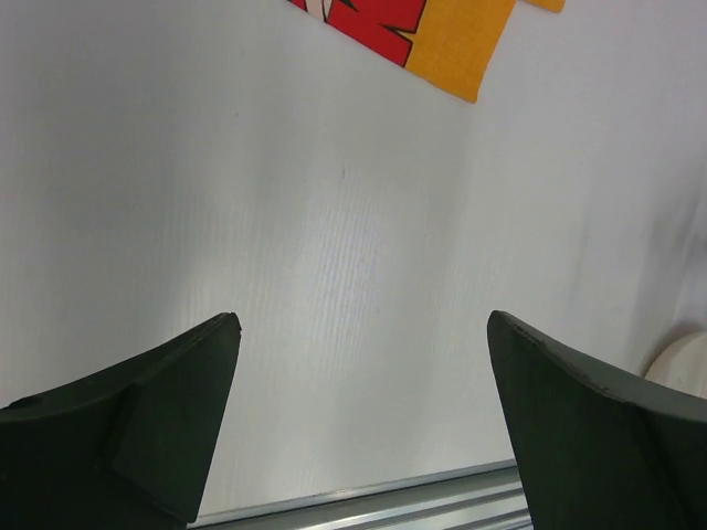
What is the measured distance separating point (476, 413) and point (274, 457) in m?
0.20

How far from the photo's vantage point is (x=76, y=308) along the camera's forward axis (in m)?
0.27

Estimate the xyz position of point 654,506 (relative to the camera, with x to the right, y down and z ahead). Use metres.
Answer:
(0.046, 0.037, 0.066)

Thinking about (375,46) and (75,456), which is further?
(375,46)

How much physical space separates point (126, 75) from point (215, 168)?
0.07 m

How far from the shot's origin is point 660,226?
0.49 metres

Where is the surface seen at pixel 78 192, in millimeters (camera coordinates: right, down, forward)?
(-168, -44, 256)

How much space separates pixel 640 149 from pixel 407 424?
1.220 feet

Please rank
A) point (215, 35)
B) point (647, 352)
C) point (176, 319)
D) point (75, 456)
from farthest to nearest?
point (647, 352) → point (176, 319) → point (215, 35) → point (75, 456)

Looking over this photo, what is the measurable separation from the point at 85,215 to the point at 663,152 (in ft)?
1.79

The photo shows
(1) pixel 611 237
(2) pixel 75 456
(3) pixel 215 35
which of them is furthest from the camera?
(1) pixel 611 237

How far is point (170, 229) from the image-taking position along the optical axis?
28.1 centimetres

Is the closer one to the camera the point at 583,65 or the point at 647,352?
the point at 583,65

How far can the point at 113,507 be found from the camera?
0.08 meters

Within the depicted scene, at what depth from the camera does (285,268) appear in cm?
31.8

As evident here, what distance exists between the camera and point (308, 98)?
29.9 centimetres

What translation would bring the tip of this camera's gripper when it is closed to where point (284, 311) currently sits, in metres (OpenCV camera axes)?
(-0.057, 0.016, 0.175)

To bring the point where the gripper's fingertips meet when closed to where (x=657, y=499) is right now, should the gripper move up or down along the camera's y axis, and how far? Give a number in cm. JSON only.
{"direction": "down", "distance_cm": 1.6}

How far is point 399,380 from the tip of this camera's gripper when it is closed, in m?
0.25

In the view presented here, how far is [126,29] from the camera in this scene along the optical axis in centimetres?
24.9

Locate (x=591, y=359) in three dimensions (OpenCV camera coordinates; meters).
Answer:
(0.053, 0.021, 0.097)

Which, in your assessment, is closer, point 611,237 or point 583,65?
point 583,65

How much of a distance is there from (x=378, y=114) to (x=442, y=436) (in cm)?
30.5

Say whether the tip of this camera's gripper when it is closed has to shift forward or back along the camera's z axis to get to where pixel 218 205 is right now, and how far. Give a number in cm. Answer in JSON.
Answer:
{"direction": "forward", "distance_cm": 14.0}

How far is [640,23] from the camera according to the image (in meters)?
0.41

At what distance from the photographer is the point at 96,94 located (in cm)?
25.0

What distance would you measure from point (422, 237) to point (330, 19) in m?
0.18
